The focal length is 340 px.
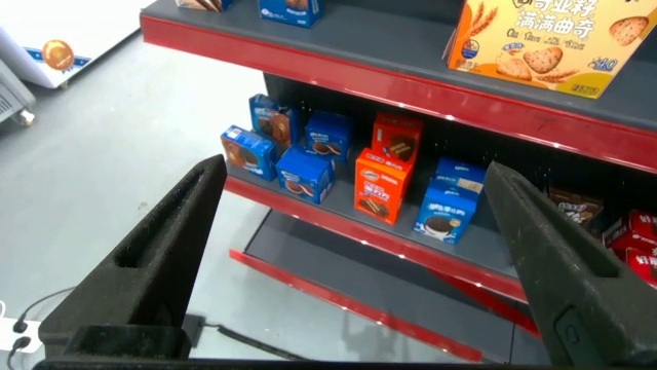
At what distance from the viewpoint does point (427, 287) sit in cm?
111.7

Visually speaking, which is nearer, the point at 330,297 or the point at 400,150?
the point at 400,150

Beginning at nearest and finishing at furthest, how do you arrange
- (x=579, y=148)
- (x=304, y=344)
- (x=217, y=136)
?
(x=579, y=148) < (x=304, y=344) < (x=217, y=136)

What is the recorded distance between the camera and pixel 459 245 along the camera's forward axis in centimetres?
75.3

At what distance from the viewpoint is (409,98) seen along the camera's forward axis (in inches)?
17.78

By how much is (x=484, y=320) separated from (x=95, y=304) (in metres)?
1.18

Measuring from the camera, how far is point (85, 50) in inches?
81.99

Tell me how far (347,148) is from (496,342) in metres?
0.73

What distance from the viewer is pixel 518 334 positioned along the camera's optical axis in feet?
3.37

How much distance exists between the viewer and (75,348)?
0.07 metres

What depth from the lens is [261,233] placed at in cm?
125.4

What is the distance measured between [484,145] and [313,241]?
664 mm

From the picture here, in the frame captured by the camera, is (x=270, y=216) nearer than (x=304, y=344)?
No

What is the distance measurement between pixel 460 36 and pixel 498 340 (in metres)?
0.95

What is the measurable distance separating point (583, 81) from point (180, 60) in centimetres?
217.9

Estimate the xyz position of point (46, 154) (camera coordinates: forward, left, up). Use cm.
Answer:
(171.5, 137.7, 18.5)

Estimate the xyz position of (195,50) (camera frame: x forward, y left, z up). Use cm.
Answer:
(55.7, 20.9, 22.7)

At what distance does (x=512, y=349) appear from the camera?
1004mm

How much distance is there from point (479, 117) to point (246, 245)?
1014 mm

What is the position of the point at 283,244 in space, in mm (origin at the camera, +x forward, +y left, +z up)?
(1228, 147, -186)

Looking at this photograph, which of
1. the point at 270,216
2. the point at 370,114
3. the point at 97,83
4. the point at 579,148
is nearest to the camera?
the point at 579,148

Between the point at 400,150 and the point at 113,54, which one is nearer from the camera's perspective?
the point at 400,150

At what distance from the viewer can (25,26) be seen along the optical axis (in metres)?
1.75
